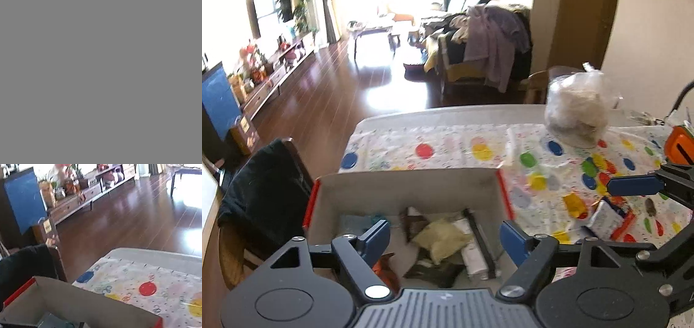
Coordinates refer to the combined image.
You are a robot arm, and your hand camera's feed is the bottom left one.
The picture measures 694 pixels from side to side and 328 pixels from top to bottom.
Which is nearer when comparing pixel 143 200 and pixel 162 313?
pixel 162 313

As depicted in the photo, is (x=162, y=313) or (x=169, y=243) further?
(x=169, y=243)

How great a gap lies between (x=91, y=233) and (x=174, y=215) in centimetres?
104.3

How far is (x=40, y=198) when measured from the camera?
2424mm

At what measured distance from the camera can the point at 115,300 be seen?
35.3 centimetres

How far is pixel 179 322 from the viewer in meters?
0.42

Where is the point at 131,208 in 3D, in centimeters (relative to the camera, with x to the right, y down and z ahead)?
(42.2, -52.7, 320.0)

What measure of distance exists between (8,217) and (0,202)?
180 millimetres

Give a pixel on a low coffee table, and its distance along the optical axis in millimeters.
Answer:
(190, 168), 3086 millimeters

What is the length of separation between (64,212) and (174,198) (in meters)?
1.64

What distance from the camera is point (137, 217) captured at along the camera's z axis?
113.94 inches

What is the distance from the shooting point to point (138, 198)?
3567 millimetres

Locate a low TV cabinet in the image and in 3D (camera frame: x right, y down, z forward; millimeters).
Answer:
(104, 180), at (54, -1055, 3635)

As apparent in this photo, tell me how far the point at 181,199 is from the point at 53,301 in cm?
319.0

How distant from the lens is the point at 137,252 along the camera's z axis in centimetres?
67.1

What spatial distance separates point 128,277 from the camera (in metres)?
0.58

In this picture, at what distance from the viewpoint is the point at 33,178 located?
7.551 ft

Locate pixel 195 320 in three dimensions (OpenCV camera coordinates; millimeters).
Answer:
(186, 138, 413)

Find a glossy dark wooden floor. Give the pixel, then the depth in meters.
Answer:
(135, 218), 2.880 meters

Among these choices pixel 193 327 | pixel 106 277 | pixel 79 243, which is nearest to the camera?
pixel 193 327
